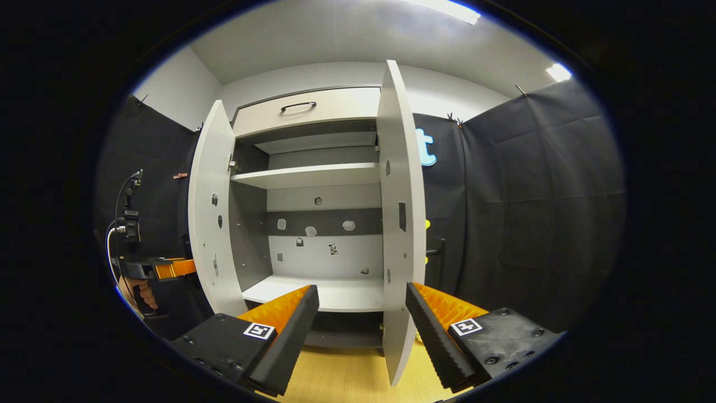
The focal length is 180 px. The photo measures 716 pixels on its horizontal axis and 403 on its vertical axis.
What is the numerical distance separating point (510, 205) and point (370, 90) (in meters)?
0.72

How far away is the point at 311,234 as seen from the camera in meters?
0.64

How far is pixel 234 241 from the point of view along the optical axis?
40.3 cm

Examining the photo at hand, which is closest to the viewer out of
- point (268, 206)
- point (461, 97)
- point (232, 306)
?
point (232, 306)

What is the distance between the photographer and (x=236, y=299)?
33.1 centimetres

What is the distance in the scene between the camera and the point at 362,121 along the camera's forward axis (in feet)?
1.33

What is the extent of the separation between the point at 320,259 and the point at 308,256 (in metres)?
0.05

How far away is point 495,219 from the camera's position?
0.63 m

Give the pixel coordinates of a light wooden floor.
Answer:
(347,375)

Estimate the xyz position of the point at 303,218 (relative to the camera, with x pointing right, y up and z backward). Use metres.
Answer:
(-0.206, -0.051, -0.639)

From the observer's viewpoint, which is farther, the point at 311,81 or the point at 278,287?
the point at 311,81

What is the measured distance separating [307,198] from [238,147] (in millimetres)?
325

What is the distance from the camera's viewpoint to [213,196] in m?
0.31

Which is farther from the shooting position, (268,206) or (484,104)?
(484,104)

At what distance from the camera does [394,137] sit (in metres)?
0.22

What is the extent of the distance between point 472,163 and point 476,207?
26.0 cm

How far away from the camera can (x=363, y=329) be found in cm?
47.5

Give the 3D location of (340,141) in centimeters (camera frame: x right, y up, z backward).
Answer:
(-6.2, 24.5, -56.7)
